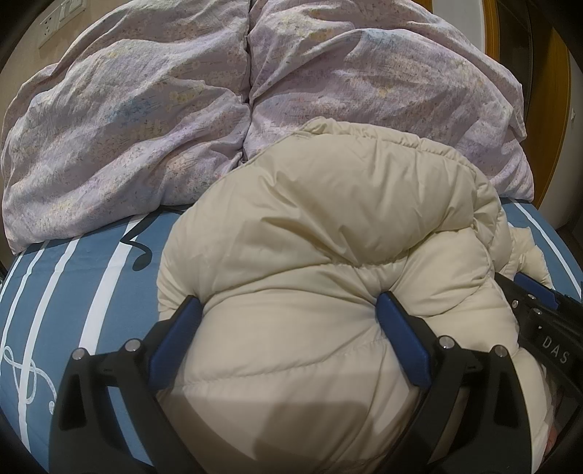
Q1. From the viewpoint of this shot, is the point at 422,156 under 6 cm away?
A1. no

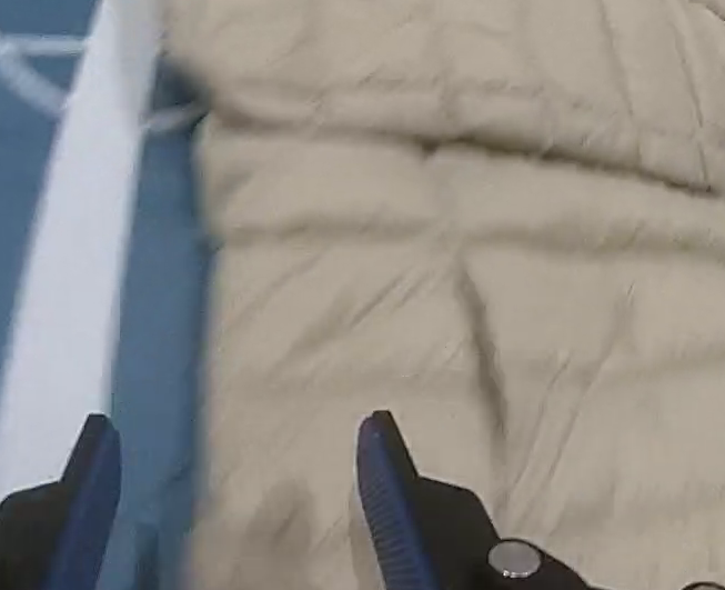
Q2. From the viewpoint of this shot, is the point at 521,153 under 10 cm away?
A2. no

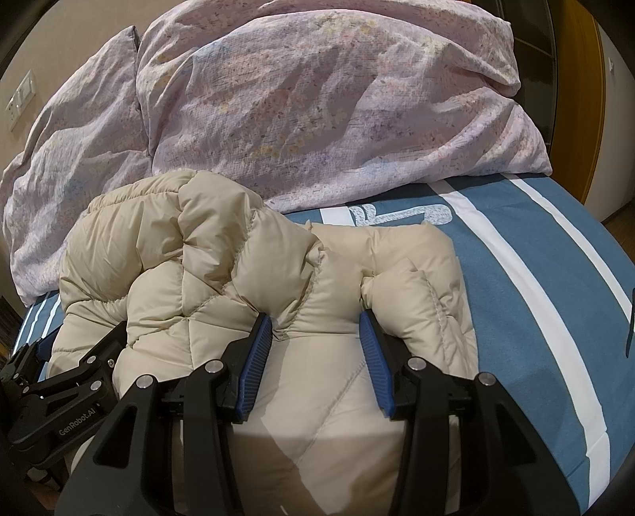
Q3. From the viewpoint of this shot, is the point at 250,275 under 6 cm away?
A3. no

